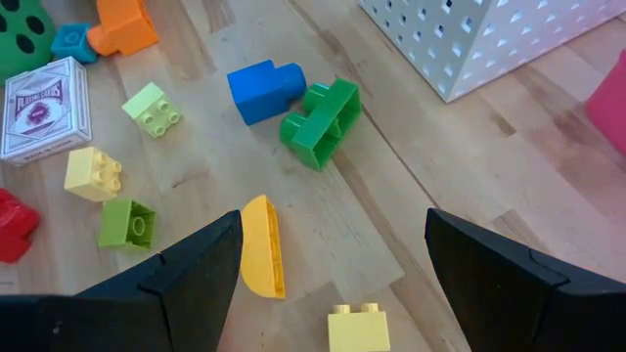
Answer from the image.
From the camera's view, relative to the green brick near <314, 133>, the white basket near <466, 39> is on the right.
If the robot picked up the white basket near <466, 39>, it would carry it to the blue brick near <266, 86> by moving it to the left in the frame.
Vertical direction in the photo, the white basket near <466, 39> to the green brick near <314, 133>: down.
